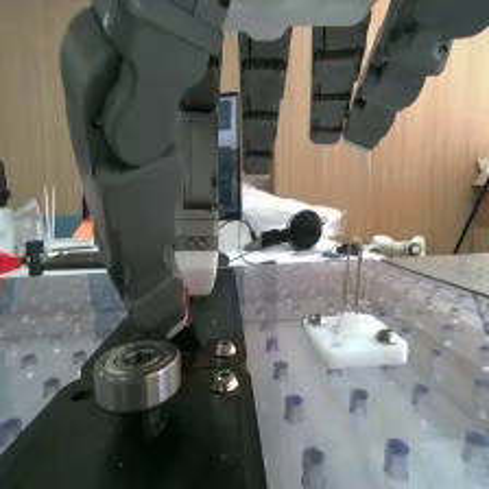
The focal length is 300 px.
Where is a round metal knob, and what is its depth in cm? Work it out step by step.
Location: (140, 376)
Opposite edges: (94, 377), (180, 377)
Span in pixels = 180 − 94 = 86 px
Physical span ≈ 2.2 cm
Depth = focal length × physical span ÷ span in pixels = 300 × 2.2 ÷ 86 = 7.7 cm
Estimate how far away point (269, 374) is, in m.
0.13
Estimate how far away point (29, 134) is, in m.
2.55
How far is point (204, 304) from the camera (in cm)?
19.1
